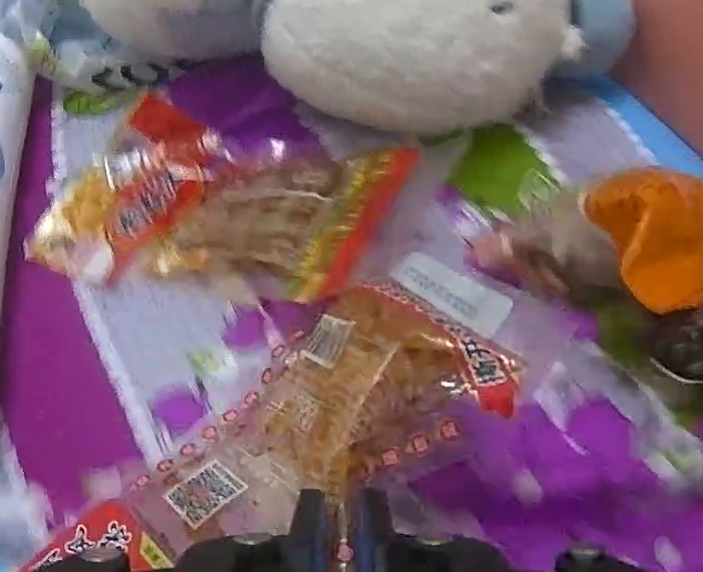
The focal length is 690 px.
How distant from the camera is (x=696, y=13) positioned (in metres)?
0.277

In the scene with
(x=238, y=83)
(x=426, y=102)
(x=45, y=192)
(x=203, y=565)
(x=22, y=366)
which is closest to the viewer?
(x=203, y=565)

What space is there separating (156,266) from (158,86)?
124mm

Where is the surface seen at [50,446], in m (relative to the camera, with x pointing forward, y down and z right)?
(0.222, 0.055, -0.106)

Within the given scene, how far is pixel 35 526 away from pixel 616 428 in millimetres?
191

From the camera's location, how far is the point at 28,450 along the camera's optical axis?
0.728 feet

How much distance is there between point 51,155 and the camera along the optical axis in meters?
0.313

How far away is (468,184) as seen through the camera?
29.1 cm

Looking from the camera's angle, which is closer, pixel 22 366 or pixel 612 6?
pixel 22 366

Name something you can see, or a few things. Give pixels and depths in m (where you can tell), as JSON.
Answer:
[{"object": "clear red-trimmed snack packet", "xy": [345, 392]}, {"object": "plush toy", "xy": [345, 12], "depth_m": 0.253}, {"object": "orange packet", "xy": [679, 236], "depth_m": 0.220}]

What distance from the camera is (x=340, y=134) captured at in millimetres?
311

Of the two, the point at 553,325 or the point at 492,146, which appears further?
the point at 492,146

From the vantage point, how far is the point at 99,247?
0.885 ft

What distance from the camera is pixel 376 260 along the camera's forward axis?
0.868ft

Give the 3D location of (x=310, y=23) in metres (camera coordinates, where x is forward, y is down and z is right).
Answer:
(0.258, -0.103, -0.016)

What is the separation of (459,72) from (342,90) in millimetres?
47

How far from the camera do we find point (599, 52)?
0.305m

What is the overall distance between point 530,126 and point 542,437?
0.160 metres
